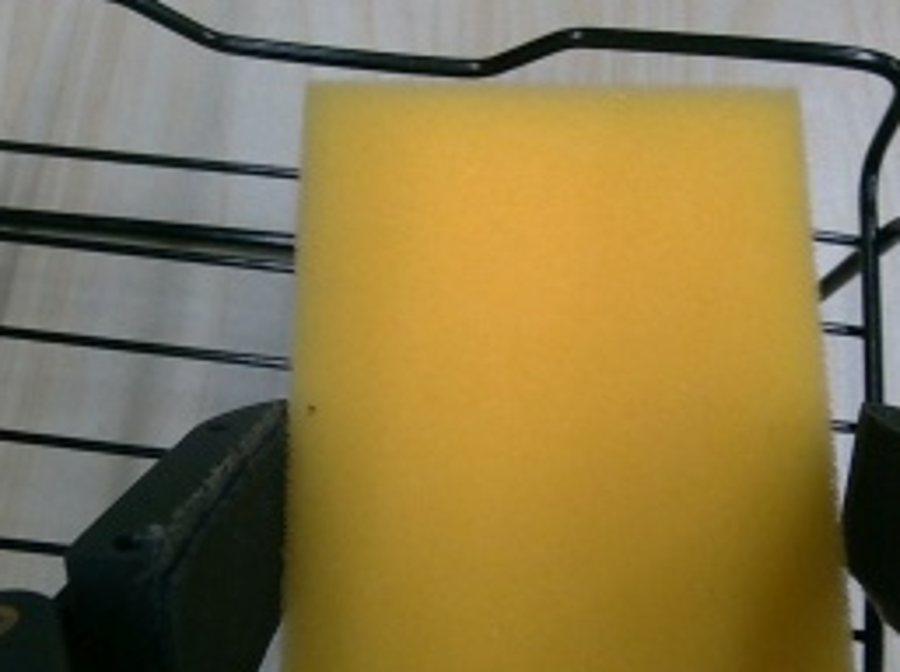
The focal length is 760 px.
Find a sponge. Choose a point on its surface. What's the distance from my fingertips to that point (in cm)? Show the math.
Where the fingertips would meet: at (569, 449), depth ≈ 11.4 cm
Sponge: at (551, 414), depth ≈ 10.6 cm
Forward = object depth - fingertip depth = 10.6 - 11.4 = -0.8 cm
Right of the fingertips ≈ -0.3 cm
Down from the fingertips ≈ -0.5 cm
Distance = √(forward² + right² + down²) = √((-0.8)² + (-0.3)² + (-0.5)²) = 1.0 cm
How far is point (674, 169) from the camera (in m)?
0.113
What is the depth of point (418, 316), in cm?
10.9
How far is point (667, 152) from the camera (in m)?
0.113
